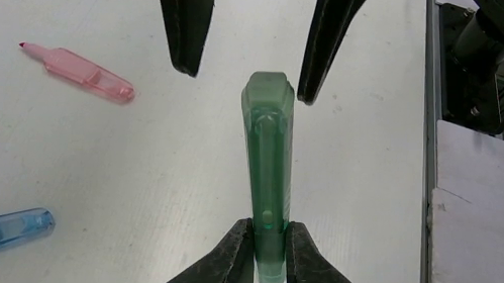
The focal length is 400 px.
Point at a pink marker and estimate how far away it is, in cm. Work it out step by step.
Pixel: (62, 62)
Edge pixels: (22, 42), (132, 97)
Size in the image = √((132 − 22)² + (97 − 42)²) = 123 px
Real size ≈ 11.9 cm
Depth = focal length × real size ÷ size in the image = 400 × 11.9 ÷ 123 = 38.7 cm
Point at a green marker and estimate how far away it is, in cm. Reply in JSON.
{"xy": [268, 94], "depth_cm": 10.5}
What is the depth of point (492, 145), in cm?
45.6
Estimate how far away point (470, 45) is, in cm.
46.7
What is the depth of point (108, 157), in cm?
35.1
